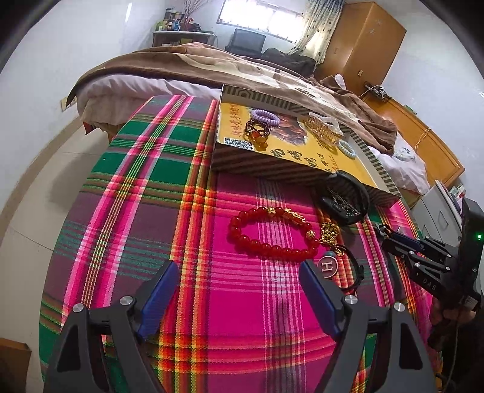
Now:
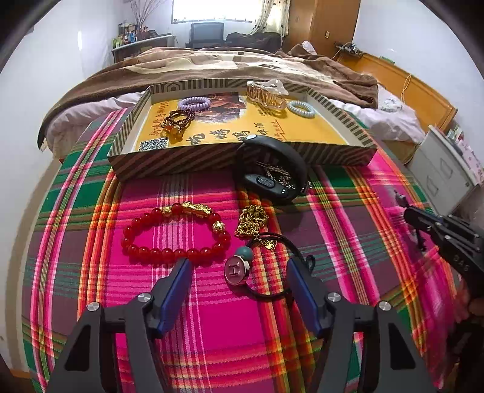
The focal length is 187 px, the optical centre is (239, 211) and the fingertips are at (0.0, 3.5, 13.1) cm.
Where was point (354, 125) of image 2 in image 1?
[386, 174]
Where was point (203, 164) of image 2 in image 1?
[292, 178]
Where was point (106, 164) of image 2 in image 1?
[186, 146]
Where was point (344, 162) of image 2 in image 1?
[376, 202]
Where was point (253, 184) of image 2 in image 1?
[328, 206]
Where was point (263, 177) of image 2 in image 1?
[334, 202]
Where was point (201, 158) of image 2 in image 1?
[296, 174]
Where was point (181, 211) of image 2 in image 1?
[280, 215]
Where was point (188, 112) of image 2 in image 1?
[265, 124]
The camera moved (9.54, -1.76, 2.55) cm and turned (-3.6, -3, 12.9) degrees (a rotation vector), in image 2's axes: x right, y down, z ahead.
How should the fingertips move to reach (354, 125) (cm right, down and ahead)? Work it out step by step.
Same point in image 1: (386, 174)
Lens distortion: too large to triangulate
Depth by eye ≈ 22.9 cm
Right of the camera ≈ 18.2 cm
Down from the camera ≈ -13.6 cm
From the fingertips = (right, down, depth) − fingertips = (18.2, -13.6, 22.9) − (0.0, 3.5, 13.1) = (18.2, -17.1, 9.8) cm
Between the fingers? no
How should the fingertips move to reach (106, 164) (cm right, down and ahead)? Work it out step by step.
Same point in image 1: (186, 146)
Lens distortion: too large to triangulate
Depth by eye ≈ 18.0 cm
Right of the camera ≈ -16.4 cm
Down from the camera ≈ -5.8 cm
From the fingertips = (right, down, depth) − fingertips = (-16.4, -5.8, 18.0) − (0.0, 3.5, 13.1) = (-16.4, -9.3, 4.9) cm
Between the fingers? no
